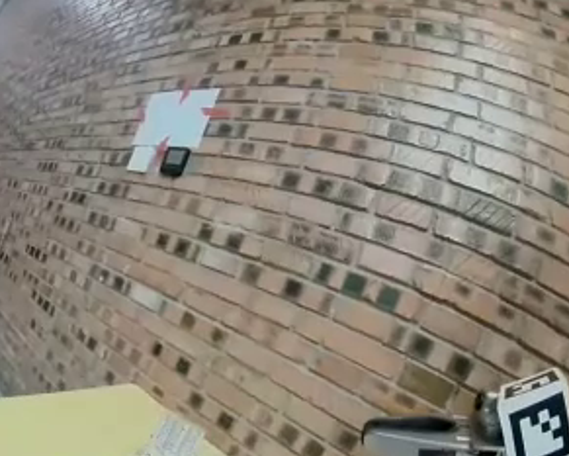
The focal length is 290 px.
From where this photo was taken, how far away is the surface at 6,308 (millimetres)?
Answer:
970
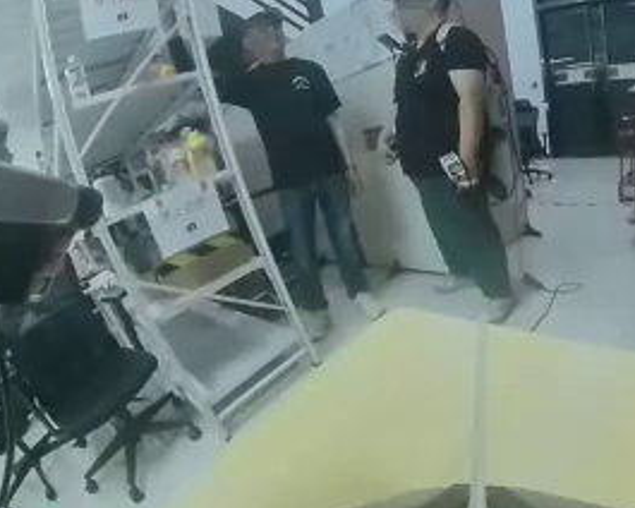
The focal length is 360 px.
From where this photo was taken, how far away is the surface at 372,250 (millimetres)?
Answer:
2767
